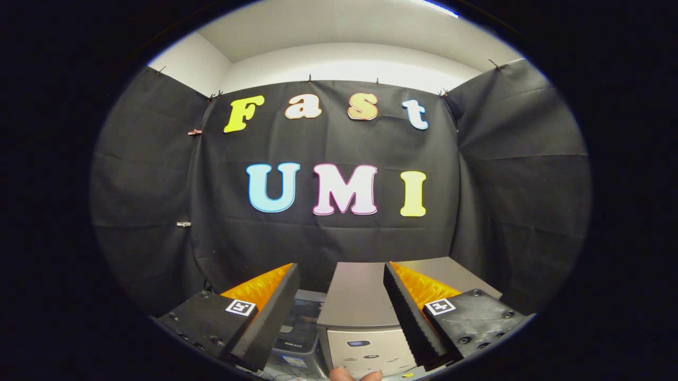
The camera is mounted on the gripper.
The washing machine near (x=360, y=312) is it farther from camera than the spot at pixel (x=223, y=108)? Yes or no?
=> No
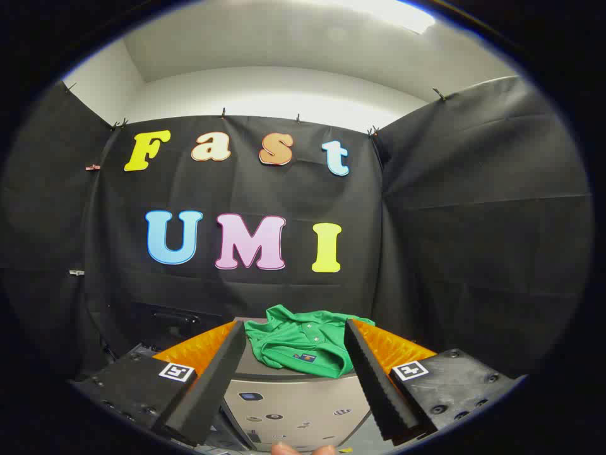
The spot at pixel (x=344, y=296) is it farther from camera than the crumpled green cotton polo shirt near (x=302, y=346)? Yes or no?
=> Yes
